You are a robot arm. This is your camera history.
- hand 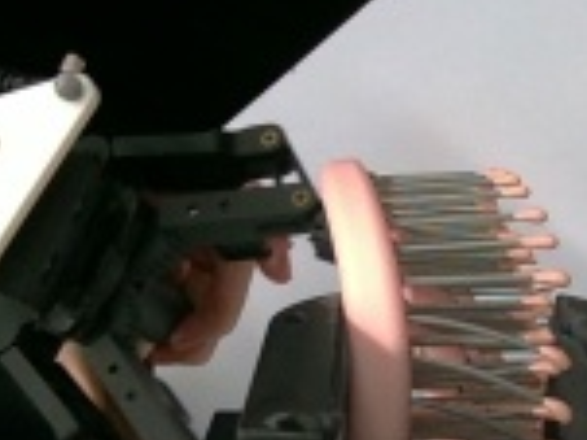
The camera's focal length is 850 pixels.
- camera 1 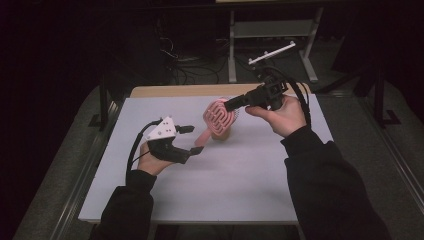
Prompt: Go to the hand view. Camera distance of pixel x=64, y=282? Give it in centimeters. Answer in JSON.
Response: {"result_cm": 25.8}

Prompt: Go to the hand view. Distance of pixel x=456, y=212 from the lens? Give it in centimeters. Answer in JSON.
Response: {"result_cm": 12.8}

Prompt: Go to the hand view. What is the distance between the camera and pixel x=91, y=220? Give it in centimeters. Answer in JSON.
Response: {"result_cm": 26.4}

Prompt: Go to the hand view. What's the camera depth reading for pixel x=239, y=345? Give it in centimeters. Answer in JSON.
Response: {"result_cm": 47.8}

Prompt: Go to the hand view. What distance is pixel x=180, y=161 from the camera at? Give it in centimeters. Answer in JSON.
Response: {"result_cm": 26.8}

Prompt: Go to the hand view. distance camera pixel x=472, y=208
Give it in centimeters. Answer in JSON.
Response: {"result_cm": 12.9}

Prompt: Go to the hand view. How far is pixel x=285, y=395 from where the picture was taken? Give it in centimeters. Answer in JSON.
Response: {"result_cm": 7.8}

